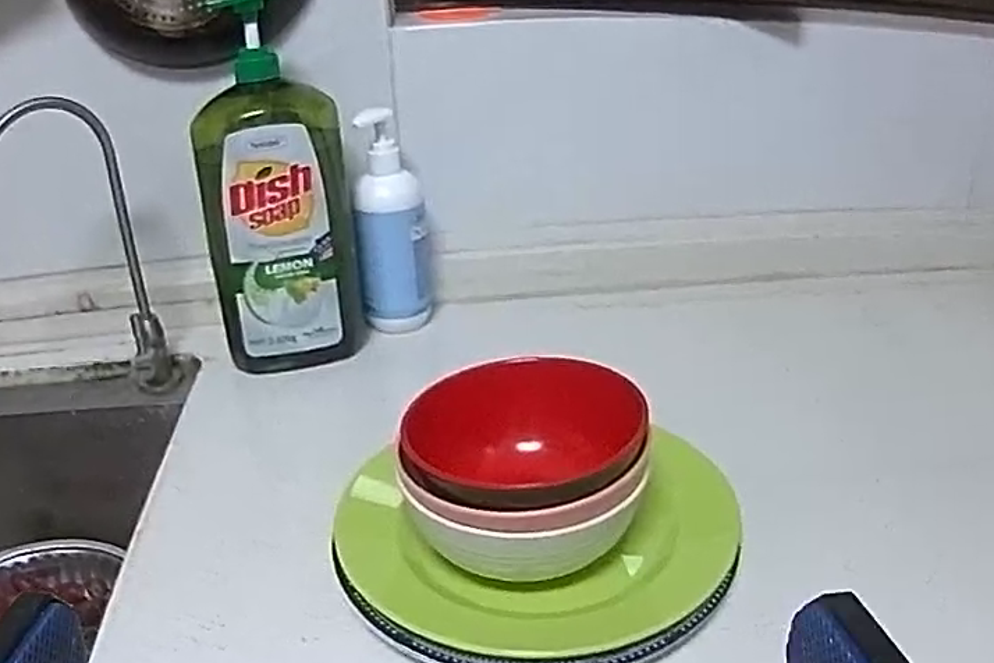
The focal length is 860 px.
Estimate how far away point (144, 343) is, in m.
0.64
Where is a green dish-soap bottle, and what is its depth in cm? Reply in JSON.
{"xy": [263, 139], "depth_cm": 55.4}
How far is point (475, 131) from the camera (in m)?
0.68
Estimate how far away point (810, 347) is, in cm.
61.4
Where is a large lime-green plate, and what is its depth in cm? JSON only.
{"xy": [673, 562], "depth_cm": 39.4}
